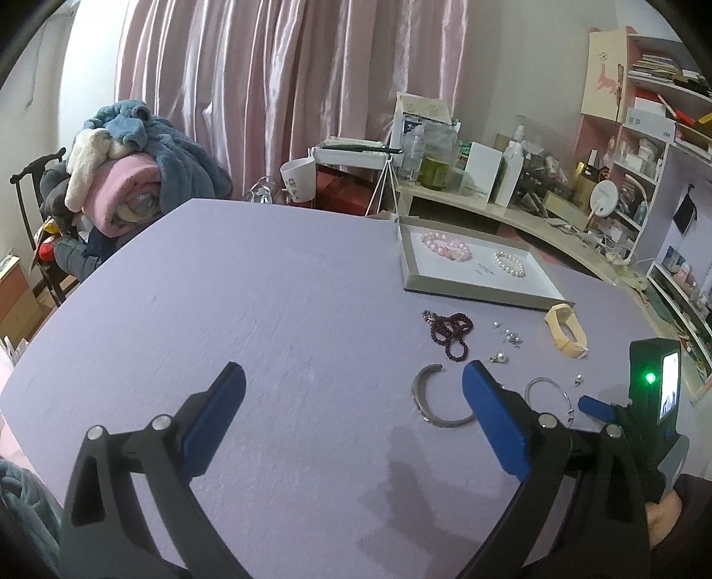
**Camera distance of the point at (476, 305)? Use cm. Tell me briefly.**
The range from the camera to the point at (476, 305) is 34.2 cm.

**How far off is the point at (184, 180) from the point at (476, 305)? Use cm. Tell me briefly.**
The distance from the point at (476, 305) to the point at (184, 180) is 93.9 cm.

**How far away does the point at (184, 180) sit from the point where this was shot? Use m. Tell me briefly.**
The point at (184, 180) is at a depth of 0.747 m.

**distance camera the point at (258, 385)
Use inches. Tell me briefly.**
Along the camera's viewing axis, the point at (258, 385) is 8.5 in out.

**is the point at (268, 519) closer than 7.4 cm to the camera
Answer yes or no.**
no

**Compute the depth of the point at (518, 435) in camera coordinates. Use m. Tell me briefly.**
The point at (518, 435) is at a depth of 0.063 m.

